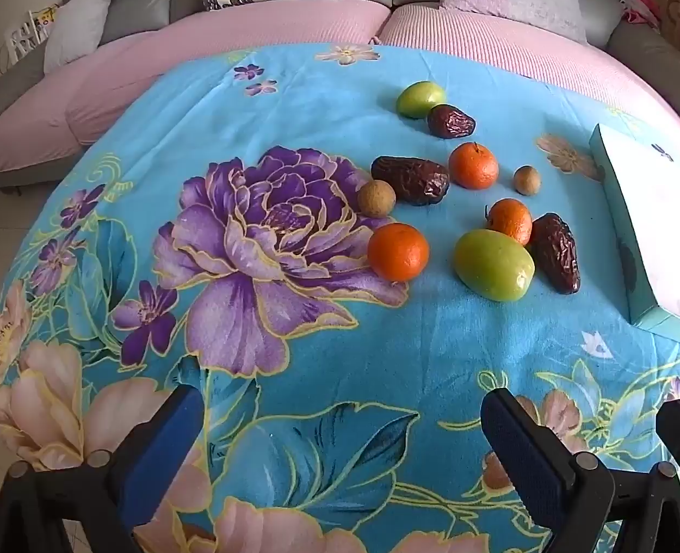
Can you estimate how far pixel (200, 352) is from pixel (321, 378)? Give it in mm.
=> 71 mm
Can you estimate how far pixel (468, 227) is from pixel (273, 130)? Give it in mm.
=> 194 mm
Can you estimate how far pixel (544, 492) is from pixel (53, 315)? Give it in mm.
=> 302 mm
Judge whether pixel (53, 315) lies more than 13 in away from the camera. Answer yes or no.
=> No
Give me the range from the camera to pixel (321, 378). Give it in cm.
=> 16.5 cm
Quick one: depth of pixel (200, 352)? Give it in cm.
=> 17.4 cm
